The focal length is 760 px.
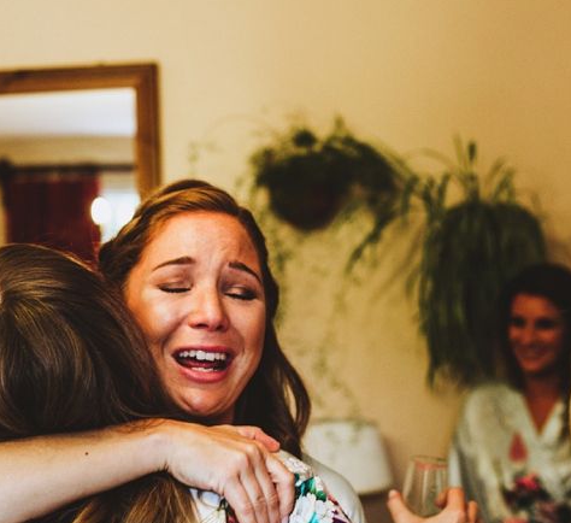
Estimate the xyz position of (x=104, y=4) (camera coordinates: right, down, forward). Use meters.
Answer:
(-0.69, -0.98, 3.03)

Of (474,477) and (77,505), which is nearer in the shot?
(77,505)

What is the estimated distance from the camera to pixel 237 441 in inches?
39.4

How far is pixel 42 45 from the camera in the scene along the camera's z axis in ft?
9.99

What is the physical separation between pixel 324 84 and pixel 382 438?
52.6 inches

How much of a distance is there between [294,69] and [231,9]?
1.09ft

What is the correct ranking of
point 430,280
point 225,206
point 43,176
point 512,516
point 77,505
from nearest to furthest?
point 77,505, point 225,206, point 512,516, point 430,280, point 43,176

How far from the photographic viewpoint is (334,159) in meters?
2.77

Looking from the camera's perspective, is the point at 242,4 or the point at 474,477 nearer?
the point at 474,477

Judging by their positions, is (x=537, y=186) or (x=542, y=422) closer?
(x=542, y=422)

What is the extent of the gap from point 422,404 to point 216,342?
1.76 metres

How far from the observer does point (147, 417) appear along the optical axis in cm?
106

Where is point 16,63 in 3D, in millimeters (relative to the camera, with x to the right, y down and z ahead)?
(-1034, -758, 3052)

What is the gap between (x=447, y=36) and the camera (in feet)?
9.57

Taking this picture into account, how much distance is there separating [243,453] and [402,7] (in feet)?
7.73

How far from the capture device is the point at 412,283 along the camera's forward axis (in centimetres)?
277

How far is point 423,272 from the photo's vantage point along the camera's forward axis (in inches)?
105

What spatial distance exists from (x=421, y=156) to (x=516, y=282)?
0.65 m

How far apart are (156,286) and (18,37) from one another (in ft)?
7.14

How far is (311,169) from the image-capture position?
274 cm

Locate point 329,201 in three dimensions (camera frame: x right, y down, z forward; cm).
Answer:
(16, -22, 280)

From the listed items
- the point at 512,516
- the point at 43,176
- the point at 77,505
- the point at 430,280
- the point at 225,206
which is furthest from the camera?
the point at 43,176

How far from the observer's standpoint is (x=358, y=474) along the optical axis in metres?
2.50
